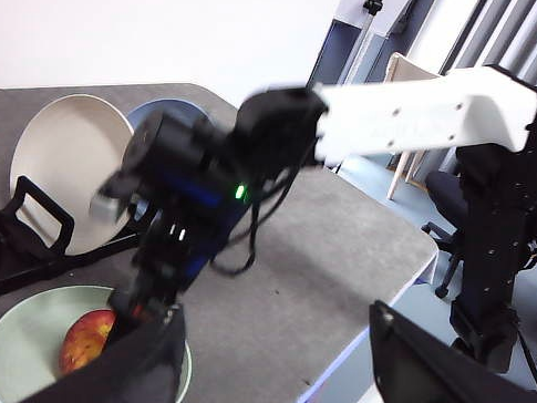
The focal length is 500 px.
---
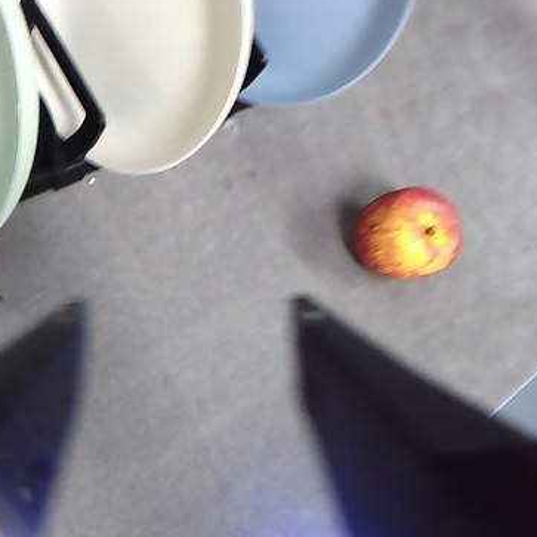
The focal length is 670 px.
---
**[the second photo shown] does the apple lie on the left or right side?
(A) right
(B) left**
(A)

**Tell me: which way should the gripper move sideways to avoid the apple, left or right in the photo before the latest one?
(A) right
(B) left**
(A)

